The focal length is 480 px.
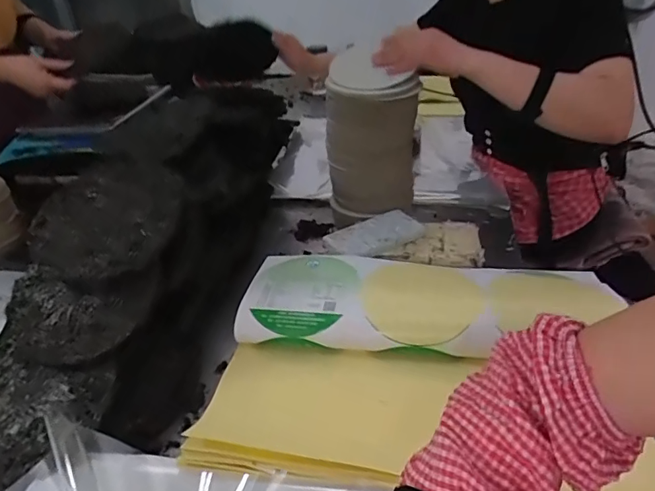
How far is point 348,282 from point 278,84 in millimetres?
1238

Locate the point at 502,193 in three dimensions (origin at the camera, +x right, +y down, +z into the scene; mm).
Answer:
(362, -107, 993)

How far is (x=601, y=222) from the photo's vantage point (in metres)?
1.035

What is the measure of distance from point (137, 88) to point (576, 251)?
1.076m

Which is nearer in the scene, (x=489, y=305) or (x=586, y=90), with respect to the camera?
(x=489, y=305)

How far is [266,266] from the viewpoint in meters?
0.716

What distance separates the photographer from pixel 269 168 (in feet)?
3.559

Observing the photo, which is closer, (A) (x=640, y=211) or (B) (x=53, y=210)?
(B) (x=53, y=210)

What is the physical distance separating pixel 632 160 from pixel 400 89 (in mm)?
1274

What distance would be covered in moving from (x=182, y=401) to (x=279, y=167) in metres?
0.692

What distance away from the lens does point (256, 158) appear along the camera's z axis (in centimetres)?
100.5

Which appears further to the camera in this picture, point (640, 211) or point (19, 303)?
point (640, 211)

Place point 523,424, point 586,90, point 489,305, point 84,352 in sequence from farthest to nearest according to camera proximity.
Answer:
point 586,90 > point 489,305 > point 84,352 > point 523,424

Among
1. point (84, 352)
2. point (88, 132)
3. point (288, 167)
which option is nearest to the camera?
point (84, 352)

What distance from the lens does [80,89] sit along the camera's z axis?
1.128 metres

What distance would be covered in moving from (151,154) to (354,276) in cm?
35.0

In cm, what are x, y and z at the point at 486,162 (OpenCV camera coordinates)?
(35.5, -18.5, 107.5)

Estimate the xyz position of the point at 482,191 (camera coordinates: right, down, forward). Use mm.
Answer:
(318, -110, 986)

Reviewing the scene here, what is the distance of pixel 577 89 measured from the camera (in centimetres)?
69.5

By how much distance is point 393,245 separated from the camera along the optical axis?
76.1 cm

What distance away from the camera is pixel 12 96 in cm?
110.8

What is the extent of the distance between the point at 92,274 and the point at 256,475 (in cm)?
31.3

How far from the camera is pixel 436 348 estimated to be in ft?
1.994
